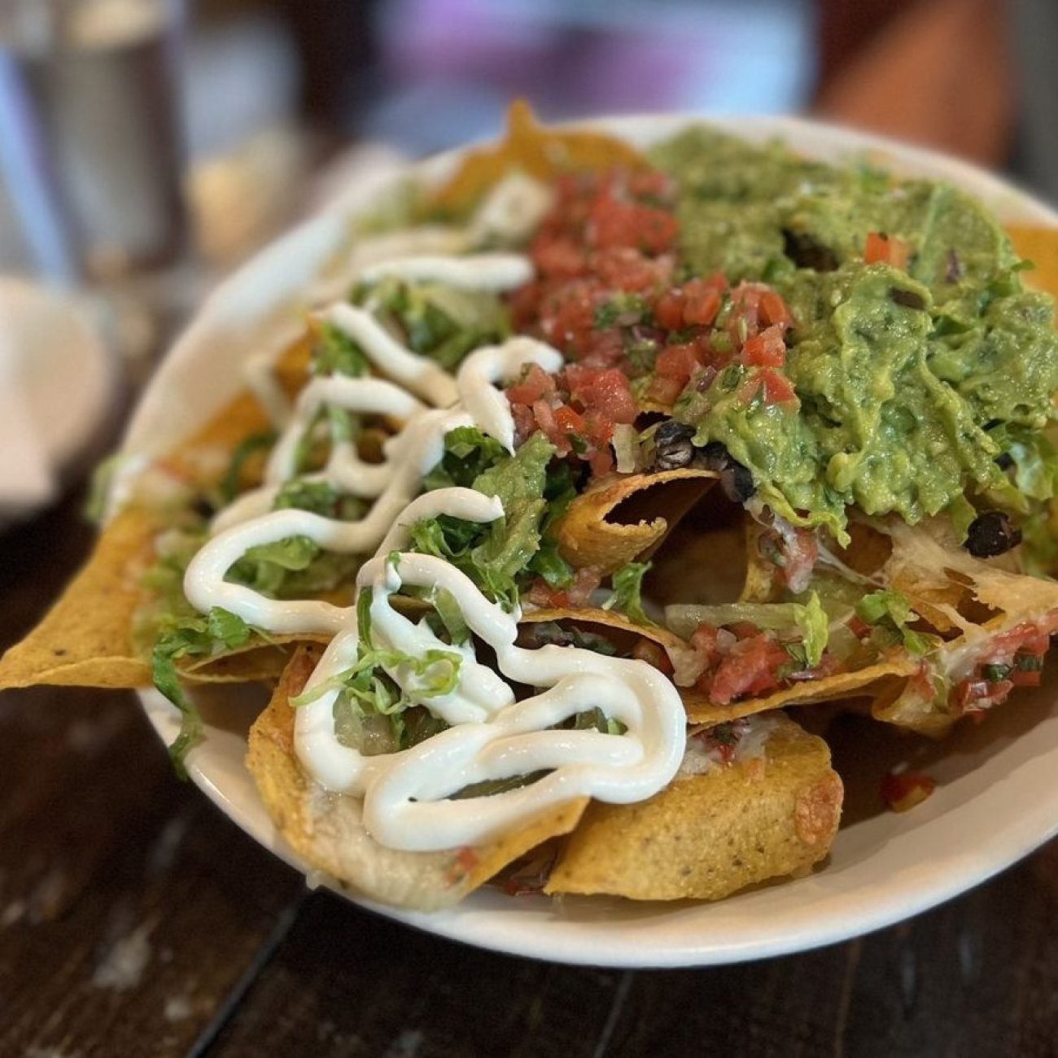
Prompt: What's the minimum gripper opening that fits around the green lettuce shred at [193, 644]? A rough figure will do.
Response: I'd say 2 centimetres.

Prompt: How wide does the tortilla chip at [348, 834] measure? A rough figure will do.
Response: About 6 centimetres across.

